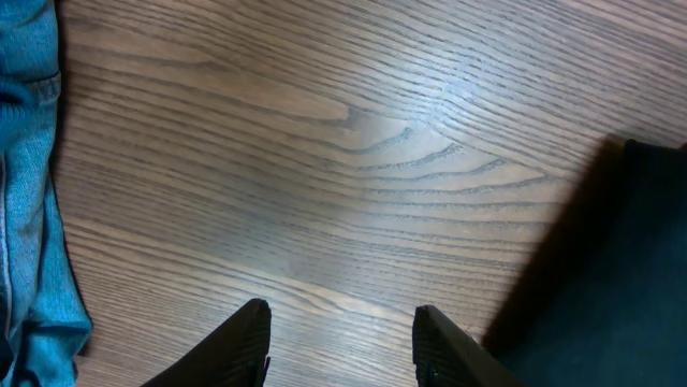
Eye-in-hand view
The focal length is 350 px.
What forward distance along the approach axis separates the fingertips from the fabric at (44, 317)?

10 cm.

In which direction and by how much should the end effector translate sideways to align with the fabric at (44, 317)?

21 cm to the left.

